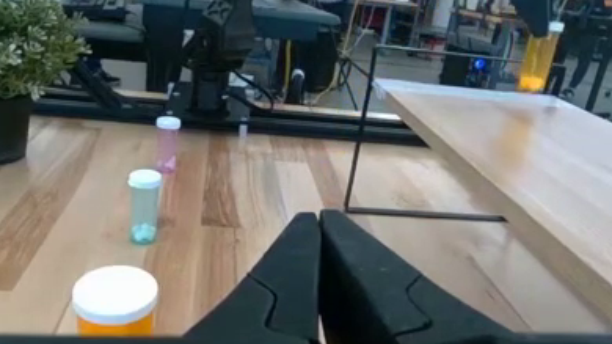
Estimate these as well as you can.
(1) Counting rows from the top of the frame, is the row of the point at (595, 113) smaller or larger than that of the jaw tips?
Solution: smaller
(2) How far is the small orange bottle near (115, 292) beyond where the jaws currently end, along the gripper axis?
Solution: 13.2 centimetres
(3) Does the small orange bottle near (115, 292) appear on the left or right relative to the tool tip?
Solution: left
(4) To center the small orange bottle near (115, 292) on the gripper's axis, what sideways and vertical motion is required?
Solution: left by 9.4 centimetres, down by 11.2 centimetres
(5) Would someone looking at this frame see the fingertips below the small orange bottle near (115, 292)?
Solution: no
